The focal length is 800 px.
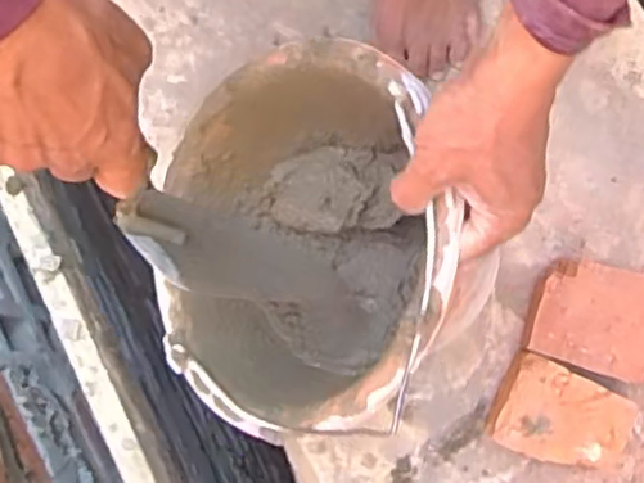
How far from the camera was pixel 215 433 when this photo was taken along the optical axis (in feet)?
5.69

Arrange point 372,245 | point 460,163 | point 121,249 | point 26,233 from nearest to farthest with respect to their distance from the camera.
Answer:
point 460,163
point 372,245
point 26,233
point 121,249

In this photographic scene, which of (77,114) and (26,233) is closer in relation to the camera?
(77,114)

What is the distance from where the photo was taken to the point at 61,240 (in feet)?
2.46

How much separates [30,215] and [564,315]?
47.8 cm

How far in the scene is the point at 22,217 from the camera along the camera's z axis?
73.4cm

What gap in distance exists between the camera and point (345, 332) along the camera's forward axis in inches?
23.51

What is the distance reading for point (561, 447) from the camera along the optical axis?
2.084 feet

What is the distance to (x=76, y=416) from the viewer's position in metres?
0.96

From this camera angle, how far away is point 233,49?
0.72 m

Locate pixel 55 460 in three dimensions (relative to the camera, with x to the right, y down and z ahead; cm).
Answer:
(-27.9, 23.0, 85.3)

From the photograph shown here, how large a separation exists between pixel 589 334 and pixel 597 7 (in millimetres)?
368

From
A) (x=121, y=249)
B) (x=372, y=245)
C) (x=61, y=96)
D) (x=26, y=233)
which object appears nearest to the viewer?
(x=61, y=96)

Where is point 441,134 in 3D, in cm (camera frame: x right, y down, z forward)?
(6.1, -5.5, 40.7)

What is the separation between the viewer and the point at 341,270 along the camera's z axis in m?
0.62

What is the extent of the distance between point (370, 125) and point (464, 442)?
0.29 metres

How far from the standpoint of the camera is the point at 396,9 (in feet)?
2.26

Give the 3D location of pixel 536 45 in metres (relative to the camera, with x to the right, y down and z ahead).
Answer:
(0.097, -0.089, 0.360)

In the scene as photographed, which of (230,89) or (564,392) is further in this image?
(564,392)

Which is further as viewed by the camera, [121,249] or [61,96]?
[121,249]

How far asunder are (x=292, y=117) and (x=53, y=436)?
50.0cm

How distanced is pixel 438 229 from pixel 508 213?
0.04 metres

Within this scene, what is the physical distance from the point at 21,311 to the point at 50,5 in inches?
28.58
